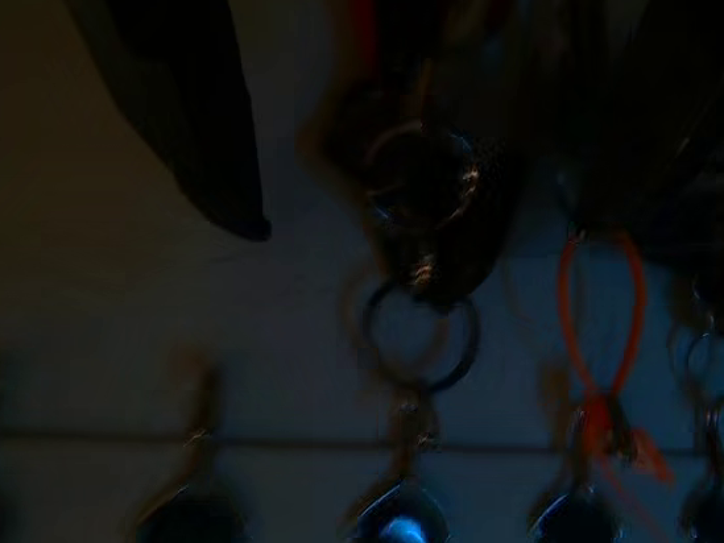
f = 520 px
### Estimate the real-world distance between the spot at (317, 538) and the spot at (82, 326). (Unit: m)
I'd say 0.064 m.

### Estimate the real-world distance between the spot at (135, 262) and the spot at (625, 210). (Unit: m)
I'd say 0.095 m.

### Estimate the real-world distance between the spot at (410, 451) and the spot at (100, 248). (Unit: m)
I'd say 0.078 m.

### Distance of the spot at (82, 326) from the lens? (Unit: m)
It's roughly 0.104 m from the lens.

